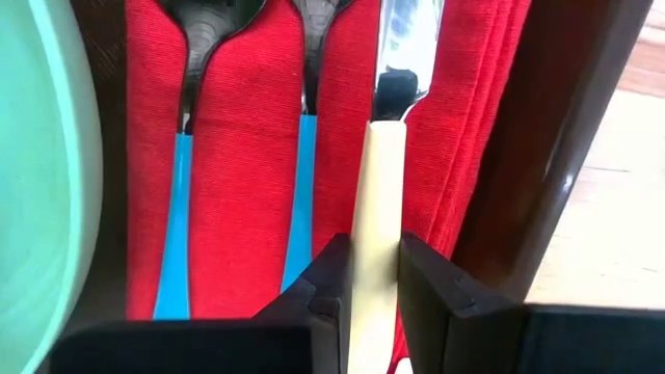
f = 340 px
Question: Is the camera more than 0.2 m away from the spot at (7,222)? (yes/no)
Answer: no

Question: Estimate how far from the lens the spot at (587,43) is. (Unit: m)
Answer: about 0.088 m

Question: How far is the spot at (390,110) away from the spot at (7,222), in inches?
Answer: about 5.5 in

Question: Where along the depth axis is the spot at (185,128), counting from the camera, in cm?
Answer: about 11.0 cm

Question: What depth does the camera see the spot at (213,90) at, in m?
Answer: about 0.106 m

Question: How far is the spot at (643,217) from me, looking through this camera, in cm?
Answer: about 12.3 cm

